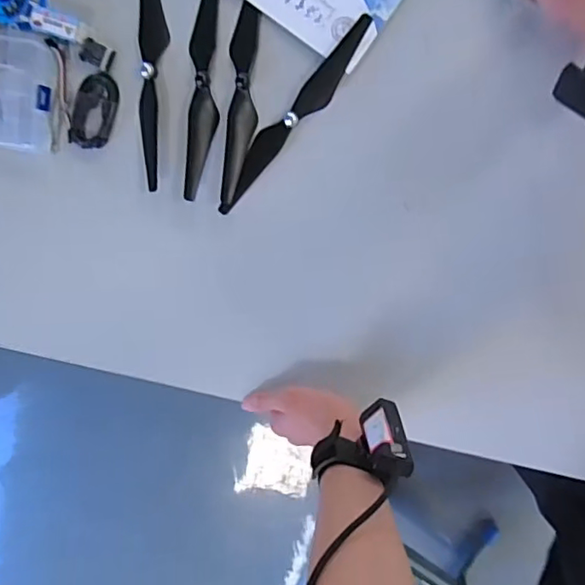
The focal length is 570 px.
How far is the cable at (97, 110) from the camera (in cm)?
58.2
